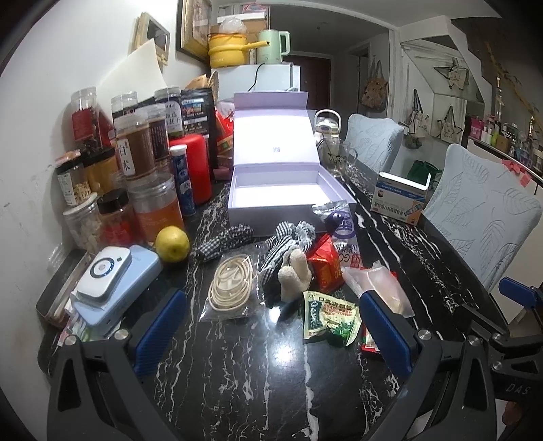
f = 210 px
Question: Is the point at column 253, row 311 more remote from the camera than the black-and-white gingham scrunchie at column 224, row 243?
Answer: No.

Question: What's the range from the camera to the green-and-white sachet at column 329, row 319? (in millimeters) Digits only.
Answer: 203

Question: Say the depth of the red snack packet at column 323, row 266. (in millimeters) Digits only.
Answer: 247

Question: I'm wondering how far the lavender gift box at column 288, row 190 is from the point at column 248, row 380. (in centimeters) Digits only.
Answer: 42.3

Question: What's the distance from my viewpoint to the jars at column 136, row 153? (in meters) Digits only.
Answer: 0.252

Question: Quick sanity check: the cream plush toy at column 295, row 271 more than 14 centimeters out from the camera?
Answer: Yes.

